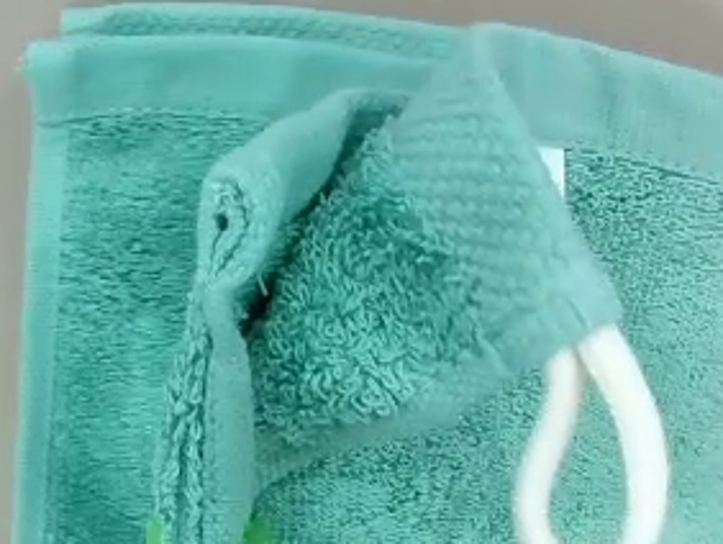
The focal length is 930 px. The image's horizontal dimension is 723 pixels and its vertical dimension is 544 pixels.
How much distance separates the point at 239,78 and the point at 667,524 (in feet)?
0.42

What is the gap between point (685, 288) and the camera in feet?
0.57

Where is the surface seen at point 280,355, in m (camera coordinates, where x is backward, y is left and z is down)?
(-0.144, 0.012, 0.013)

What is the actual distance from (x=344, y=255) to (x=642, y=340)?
0.227 feet

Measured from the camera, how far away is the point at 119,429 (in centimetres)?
17.4

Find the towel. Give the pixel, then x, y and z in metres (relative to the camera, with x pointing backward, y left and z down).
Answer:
(388, 517), at (-0.175, -0.006, 0.047)

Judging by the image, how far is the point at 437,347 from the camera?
14.1 cm

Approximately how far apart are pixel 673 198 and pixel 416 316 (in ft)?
0.20

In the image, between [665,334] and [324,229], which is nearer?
[324,229]

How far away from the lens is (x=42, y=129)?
0.546 feet

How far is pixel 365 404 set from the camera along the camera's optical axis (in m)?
0.14

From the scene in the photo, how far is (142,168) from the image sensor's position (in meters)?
0.17

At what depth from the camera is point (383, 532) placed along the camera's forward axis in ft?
0.58

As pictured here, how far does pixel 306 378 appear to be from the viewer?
0.14m

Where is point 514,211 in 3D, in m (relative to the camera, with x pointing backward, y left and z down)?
(-0.135, -0.022, -0.009)

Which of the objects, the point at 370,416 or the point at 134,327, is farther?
the point at 134,327

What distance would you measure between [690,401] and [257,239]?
100 millimetres
